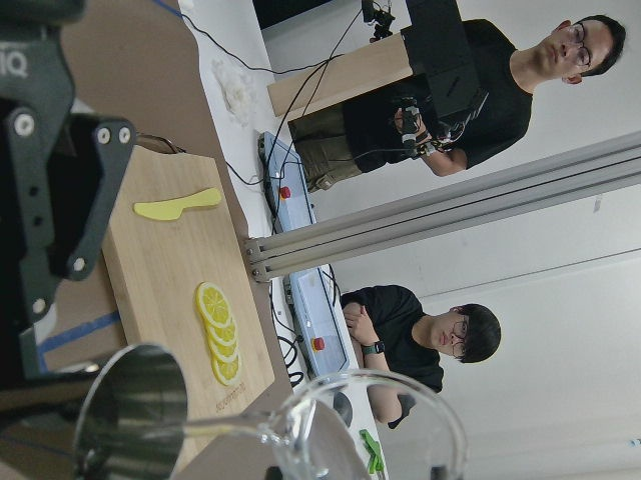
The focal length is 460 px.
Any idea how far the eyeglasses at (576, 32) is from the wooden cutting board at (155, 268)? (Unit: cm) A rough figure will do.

149 cm

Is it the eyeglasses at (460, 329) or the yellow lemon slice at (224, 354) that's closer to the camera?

the yellow lemon slice

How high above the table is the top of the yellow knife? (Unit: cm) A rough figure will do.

2 cm

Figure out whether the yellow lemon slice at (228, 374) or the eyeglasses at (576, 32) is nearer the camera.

the yellow lemon slice

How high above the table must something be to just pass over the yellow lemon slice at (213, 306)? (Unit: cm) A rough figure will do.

3 cm

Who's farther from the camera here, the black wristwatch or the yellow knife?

the black wristwatch

